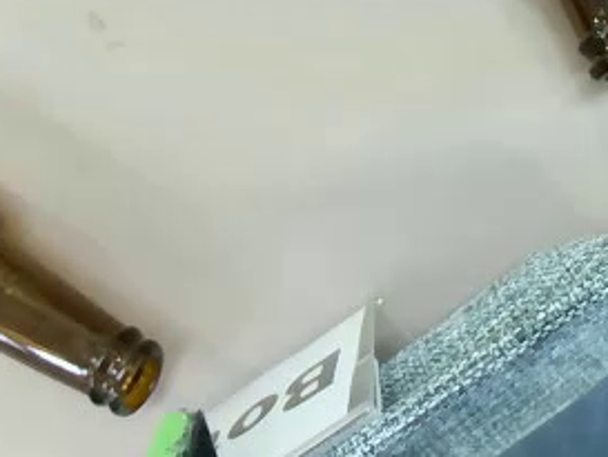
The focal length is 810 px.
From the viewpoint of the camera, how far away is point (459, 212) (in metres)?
0.249

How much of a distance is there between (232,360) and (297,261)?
0.040m

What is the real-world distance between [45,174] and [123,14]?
0.215 feet

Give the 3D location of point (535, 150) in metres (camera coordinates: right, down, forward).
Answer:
(0.072, -0.024, 0.243)

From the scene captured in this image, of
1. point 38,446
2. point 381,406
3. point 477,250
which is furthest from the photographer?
point 38,446

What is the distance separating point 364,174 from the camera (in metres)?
0.258

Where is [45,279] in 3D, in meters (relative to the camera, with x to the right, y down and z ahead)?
(-0.085, 0.017, 0.254)

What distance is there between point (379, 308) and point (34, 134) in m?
0.146

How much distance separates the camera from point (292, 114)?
26.5 cm

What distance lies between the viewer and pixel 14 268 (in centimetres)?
25.5

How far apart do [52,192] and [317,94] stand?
10.6cm

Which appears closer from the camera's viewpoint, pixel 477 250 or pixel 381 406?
pixel 381 406

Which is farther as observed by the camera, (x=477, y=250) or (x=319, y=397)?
(x=477, y=250)

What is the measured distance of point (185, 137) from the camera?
10.84 inches

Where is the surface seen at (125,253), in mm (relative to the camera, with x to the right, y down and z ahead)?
(-63, 9, 279)

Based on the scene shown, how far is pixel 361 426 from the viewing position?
179 millimetres

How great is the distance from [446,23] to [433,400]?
0.133 meters

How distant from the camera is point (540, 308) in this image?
173mm

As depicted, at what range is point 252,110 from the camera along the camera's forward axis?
0.269 m

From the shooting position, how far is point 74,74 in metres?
0.289

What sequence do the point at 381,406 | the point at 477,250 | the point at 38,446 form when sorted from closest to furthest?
1. the point at 381,406
2. the point at 477,250
3. the point at 38,446

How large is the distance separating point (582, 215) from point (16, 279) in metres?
0.181
